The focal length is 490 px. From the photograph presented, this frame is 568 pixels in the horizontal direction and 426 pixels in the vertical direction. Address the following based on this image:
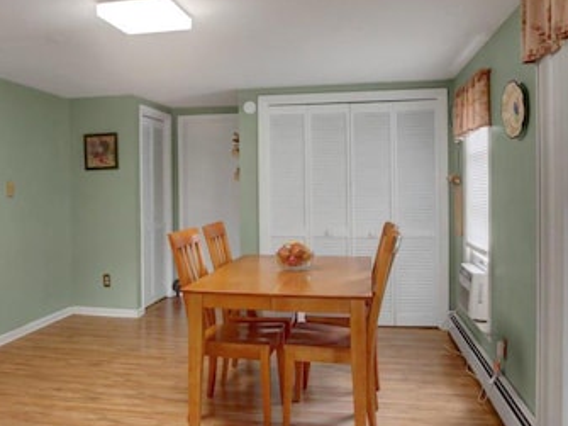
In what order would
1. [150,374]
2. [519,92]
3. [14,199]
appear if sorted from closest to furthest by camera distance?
[519,92] → [150,374] → [14,199]

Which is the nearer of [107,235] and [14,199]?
[14,199]

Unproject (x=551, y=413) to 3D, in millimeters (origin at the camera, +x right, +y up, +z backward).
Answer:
(1002, -752, -1977)

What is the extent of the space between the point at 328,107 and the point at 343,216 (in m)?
1.03

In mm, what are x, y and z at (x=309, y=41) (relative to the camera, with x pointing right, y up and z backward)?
(156, 1133, -3174)

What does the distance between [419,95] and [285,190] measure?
151 cm

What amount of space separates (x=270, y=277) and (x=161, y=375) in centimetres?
117

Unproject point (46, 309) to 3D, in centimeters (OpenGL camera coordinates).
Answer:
(-233, -94, -461)

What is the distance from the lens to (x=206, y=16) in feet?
8.52

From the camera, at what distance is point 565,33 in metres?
1.65

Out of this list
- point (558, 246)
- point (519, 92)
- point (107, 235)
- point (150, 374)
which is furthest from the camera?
point (107, 235)

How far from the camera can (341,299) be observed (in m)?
2.49

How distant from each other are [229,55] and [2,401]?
2727 millimetres

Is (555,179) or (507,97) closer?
(555,179)

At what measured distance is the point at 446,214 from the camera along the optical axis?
456 cm

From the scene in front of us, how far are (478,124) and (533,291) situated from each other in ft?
3.93

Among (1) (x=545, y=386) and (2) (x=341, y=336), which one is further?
(2) (x=341, y=336)

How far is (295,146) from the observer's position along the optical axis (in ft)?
15.3

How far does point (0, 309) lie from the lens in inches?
157

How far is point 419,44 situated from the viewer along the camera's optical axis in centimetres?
335

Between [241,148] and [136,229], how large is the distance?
4.53 ft

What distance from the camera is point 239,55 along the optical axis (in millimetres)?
3444

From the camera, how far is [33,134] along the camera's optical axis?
4.37 meters
